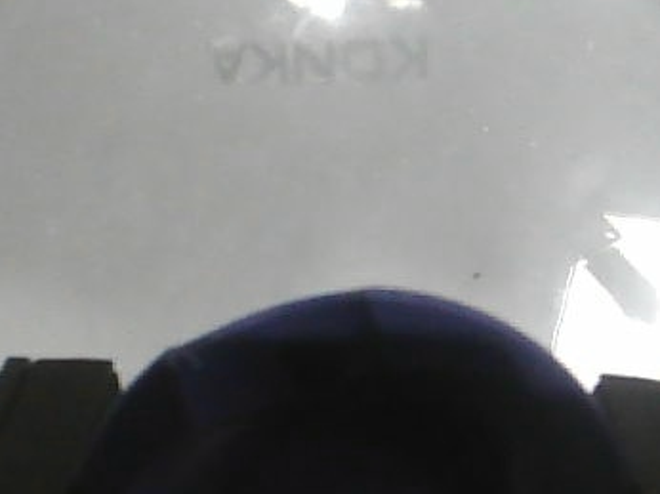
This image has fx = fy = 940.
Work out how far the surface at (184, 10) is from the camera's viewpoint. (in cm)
Approximately 13.7 centimetres.
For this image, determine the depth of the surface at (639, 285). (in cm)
15.2 centimetres from the camera.
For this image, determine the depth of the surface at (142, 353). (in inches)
Somewhere near 6.0 inches.
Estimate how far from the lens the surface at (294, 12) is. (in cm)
The camera is 13.8 centimetres from the surface at (294, 12).
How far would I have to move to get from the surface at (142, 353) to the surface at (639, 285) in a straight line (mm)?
I'd say 81 millimetres.
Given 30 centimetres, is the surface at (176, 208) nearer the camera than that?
Yes
